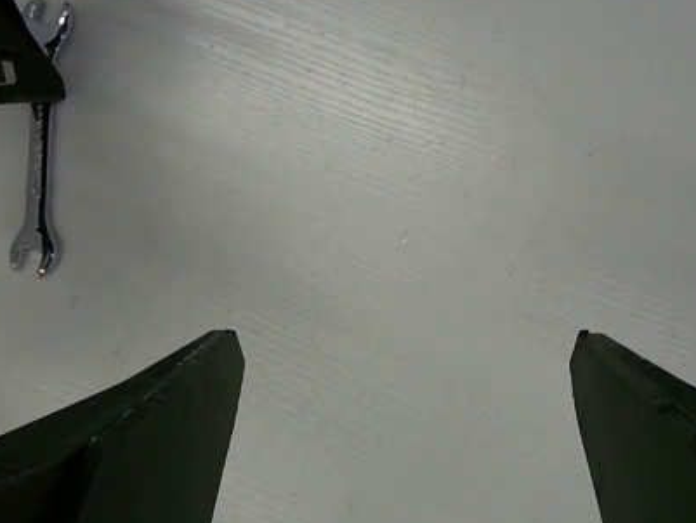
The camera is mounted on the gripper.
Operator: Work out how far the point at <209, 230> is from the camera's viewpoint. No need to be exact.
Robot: 348 mm from the camera.
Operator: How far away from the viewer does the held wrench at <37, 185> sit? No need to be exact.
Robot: Roughly 364 mm from the viewpoint.
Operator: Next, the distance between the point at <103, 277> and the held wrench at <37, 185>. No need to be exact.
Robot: It comes to 61 mm.
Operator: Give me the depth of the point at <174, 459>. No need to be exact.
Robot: Around 112 mm.
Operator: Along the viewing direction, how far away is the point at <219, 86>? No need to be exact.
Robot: Approximately 356 mm.
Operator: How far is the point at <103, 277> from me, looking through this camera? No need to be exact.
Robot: Its depth is about 354 mm.
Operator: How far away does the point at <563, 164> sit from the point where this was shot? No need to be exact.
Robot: I'd say 323 mm.
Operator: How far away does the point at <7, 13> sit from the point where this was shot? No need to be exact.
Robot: The point at <7, 13> sits about 319 mm away.
